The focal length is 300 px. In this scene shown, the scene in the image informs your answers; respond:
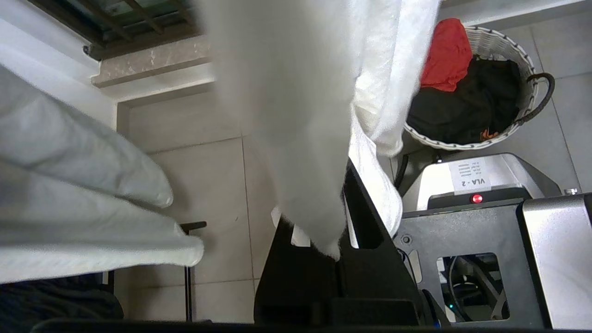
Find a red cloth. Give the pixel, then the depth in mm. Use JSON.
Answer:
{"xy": [447, 56], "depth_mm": 845}

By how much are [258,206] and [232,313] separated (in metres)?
0.441

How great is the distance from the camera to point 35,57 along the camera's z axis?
40.41 inches

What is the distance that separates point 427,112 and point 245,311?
0.993m

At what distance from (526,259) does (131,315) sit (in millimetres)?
1466

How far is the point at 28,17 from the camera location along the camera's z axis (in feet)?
3.244

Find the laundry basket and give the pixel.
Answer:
(501,39)

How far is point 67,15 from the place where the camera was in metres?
1.071

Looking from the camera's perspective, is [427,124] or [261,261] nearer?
[427,124]

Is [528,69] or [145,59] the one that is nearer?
[528,69]

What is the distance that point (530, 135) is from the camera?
3.624ft

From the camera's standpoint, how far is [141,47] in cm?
123.6

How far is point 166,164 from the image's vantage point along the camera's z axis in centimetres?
135.2

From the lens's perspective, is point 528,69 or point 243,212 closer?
point 528,69

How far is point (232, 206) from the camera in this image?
1.270 metres

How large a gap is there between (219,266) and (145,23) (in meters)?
1.009

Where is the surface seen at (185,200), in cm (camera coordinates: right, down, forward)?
(-48.4, 13.1, 132.0)

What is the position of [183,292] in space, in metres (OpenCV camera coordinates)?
(-0.471, 0.511, 1.258)

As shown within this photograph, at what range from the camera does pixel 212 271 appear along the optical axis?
1.252 meters

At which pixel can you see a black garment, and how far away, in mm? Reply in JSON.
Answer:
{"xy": [467, 106], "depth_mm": 861}
